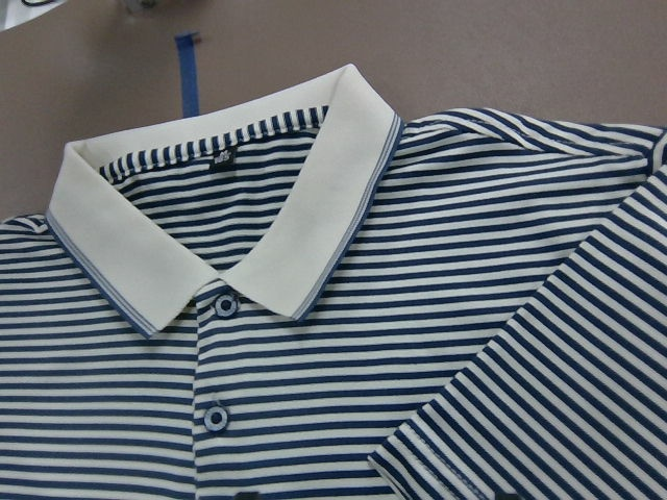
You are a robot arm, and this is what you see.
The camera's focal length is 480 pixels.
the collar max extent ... 157 millimeters
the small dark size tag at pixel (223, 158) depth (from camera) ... 246 millimeters
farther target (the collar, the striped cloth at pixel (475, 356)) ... the collar
